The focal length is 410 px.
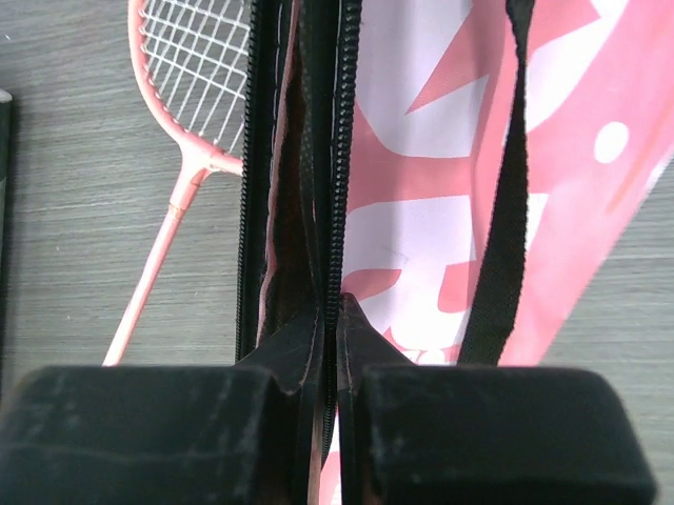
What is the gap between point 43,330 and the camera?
0.305 m

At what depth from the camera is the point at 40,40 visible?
242 millimetres

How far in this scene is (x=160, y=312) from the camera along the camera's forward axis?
0.284 meters

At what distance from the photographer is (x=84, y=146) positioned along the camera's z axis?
10.17 inches

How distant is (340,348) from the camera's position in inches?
3.72

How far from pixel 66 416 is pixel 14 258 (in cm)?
33.4

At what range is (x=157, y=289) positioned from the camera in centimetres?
28.0

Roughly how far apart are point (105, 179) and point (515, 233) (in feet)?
0.804

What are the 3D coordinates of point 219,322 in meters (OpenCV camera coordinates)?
(-0.081, 0.048, 0.279)

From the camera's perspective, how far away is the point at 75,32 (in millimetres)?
237

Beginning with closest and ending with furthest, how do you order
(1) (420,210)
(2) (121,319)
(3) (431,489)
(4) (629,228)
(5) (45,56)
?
(3) (431,489) → (1) (420,210) → (4) (629,228) → (5) (45,56) → (2) (121,319)

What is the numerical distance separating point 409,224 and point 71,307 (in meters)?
0.252

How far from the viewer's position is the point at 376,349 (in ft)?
0.299

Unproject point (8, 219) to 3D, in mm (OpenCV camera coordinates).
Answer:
(-228, -23, 282)

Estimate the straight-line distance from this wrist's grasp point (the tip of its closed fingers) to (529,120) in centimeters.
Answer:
12.2

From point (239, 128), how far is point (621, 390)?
0.775ft

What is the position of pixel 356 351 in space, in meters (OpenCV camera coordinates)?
(0.004, 0.022, 0.091)

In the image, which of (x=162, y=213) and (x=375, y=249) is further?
(x=162, y=213)

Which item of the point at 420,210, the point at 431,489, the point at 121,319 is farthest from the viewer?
the point at 121,319

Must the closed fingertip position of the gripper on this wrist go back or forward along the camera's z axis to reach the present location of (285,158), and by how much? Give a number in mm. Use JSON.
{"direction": "back", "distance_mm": 37}

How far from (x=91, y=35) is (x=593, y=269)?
314 mm

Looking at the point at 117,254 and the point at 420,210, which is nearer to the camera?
the point at 420,210

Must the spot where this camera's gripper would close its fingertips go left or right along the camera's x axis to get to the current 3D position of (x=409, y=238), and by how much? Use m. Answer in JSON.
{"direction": "right", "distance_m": 0.037}

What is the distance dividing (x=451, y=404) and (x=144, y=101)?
0.870 ft

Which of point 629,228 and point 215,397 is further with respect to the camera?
point 629,228

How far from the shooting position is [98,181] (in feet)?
0.865

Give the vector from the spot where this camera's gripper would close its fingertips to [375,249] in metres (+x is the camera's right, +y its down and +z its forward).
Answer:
(0.021, -0.019, 0.051)
